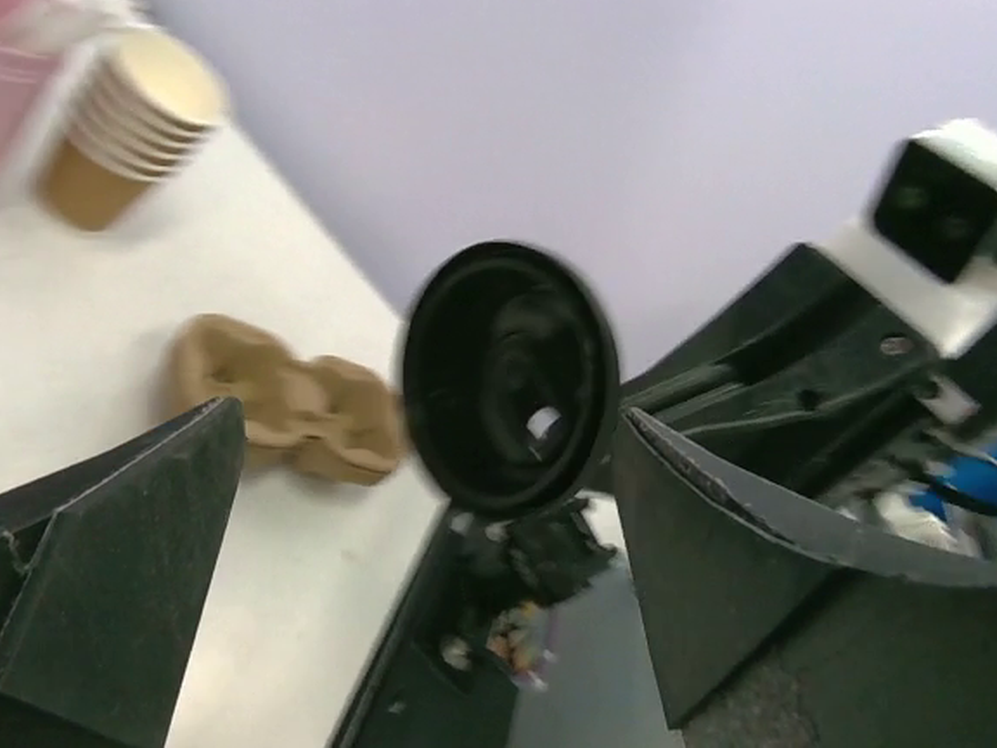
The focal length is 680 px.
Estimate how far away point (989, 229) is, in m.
0.212
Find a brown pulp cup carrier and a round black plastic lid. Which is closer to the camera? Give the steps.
Brown pulp cup carrier: pixel (322, 414), depth ≈ 53.5 cm
Round black plastic lid: pixel (511, 383), depth ≈ 22.6 cm
Depths: 22.6 < 53.5
Closer to the camera: round black plastic lid
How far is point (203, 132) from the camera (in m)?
0.488
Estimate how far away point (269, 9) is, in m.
0.809
